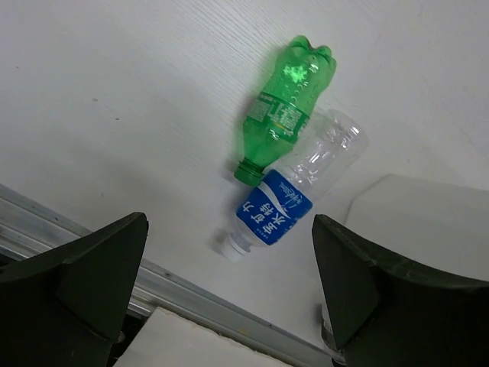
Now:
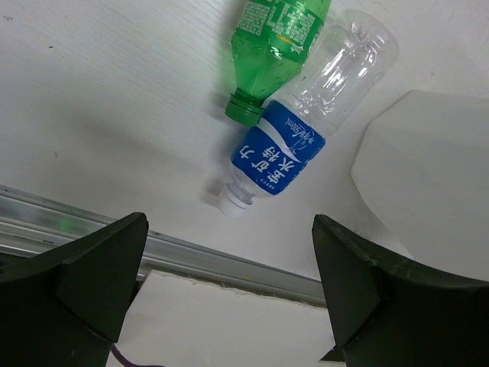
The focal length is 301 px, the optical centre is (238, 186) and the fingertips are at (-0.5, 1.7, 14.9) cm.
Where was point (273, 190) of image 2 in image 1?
[268, 240]
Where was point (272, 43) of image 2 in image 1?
[270, 128]
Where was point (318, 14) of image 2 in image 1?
[304, 111]
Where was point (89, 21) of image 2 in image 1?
[146, 105]
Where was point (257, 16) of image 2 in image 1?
[261, 109]
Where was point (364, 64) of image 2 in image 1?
[340, 148]
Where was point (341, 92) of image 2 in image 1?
[323, 166]
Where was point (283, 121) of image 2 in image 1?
[278, 184]
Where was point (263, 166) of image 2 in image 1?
[259, 218]
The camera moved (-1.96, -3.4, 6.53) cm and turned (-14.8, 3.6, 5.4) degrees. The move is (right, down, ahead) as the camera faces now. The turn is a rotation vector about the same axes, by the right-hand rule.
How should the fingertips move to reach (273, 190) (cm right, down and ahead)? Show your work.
Same point in image 1: (268, 240)
Lens distortion: small
Without the rotation = (268, 240) rotated by (14.8, -3.6, -5.4) degrees = (250, 160)
Shift in y = 160 − 190 = -30 px
Pixels from centre = 160 − 186 = -26 px
Depth = (focal length × move down − pixels from centre × move ahead) ÷ shift = (301 × (-3.4) − (-26) × 6.53) ÷ (-30) = (-1023.4 − (-169.78)) ÷ (-30) = -853.62 ÷ (-30) = 28.5 cm
Right of the camera = (x − centre x) × depth ÷ focal length = (273 − 238) × 28.5 ÷ 301 = 3.3 cm
Down from the camera = (y − centre y) × depth ÷ focal length = (190 − 186) × 28.5 ÷ 301 = 0.4 cm
From the fingertips = (right, down, depth) − fingertips = (3.3, 0.4, 28.5) − (-0.5, 1.7, 14.9) = (3.8, -1.3, 13.6) cm
Between the fingers? no
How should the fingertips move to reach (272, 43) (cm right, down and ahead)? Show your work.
Same point in image 1: (270, 128)
Lens distortion: small
Without the rotation = (270, 128) rotated by (14.8, -3.6, -5.4) degrees = (243, 39)
Shift in x = 243 − 272 = -29 px
Pixels from centre = 243 − 238 = 5 px
Depth = (focal length × move right − pixels from centre × move ahead) ÷ shift = (301 × (-1.96) − 5 × 6.53) ÷ (-29) = (-589.96 − 32.65) ÷ (-29) = -622.61 ÷ (-29) = 21.5 cm
Right of the camera = (x − centre x) × depth ÷ focal length = (272 − 238) × 21.5 ÷ 301 = 2.4 cm
Down from the camera = (y − centre y) × depth ÷ focal length = (43 − 186) × 21.5 ÷ 301 = -10.2 cm
From the fingertips = (right, down, depth) − fingertips = (2.4, -10.2, 21.5) − (-0.5, 1.7, 14.9) = (2.9, -11.9, 6.6) cm
Between the fingers? no
